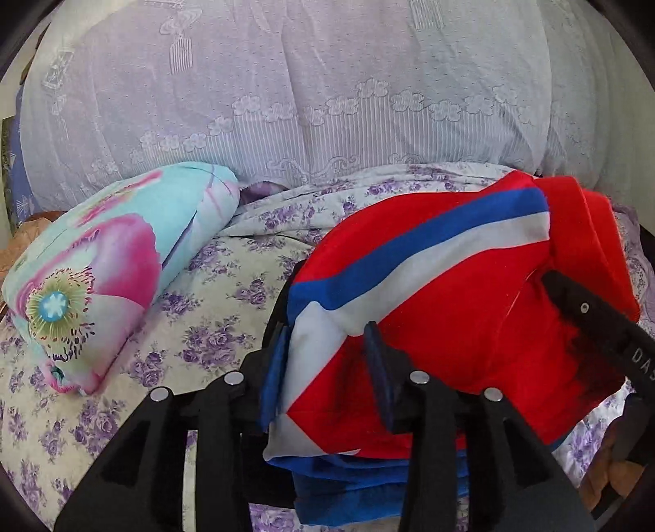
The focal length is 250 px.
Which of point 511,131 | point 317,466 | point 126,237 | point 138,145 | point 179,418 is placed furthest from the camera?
point 138,145

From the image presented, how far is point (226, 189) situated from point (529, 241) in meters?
0.429

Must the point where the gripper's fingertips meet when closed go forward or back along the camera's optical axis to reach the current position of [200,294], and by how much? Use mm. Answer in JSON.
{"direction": "forward", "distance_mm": 159}

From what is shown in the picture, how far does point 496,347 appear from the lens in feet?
0.274

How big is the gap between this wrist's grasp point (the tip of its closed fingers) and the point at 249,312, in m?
0.165

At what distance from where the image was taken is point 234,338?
0.240m

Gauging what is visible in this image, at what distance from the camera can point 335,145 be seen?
0.391m

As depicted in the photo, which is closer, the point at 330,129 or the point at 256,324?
the point at 256,324

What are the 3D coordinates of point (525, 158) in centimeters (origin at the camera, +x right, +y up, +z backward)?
(35.9, 19.8, -31.2)

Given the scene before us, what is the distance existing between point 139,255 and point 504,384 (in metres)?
0.319

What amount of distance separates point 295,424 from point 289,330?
0.044 metres

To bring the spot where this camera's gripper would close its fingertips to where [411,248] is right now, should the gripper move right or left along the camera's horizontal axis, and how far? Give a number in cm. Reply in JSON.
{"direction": "right", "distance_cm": 4.1}

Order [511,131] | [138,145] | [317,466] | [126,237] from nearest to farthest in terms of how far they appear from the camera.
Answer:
[317,466]
[126,237]
[511,131]
[138,145]

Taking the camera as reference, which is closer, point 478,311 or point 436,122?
point 478,311

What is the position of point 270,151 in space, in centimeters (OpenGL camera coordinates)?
(-9.7, 21.1, -40.9)

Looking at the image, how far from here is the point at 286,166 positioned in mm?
428

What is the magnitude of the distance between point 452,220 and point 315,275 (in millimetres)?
75

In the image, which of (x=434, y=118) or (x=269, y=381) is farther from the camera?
(x=434, y=118)

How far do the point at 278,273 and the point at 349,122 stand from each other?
0.884ft

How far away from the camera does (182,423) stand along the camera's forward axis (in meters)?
0.062

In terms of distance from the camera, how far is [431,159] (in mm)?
356

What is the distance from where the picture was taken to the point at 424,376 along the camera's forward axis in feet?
0.243

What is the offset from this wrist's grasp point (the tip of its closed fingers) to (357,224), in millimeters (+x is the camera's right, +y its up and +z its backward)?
(18, 59, -8)

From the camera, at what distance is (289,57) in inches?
12.01

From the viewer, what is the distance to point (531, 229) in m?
0.100

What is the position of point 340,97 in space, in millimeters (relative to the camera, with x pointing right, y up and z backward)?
(25, 280, -340)

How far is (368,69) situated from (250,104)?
0.677 ft
